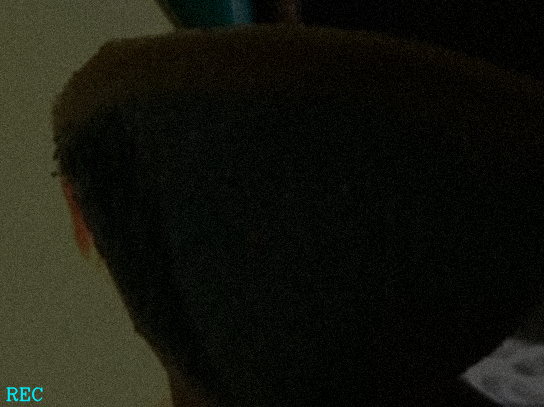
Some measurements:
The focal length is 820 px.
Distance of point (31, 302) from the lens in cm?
23.7 cm
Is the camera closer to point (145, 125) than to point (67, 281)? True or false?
true
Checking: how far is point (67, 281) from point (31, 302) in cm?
1.5 cm
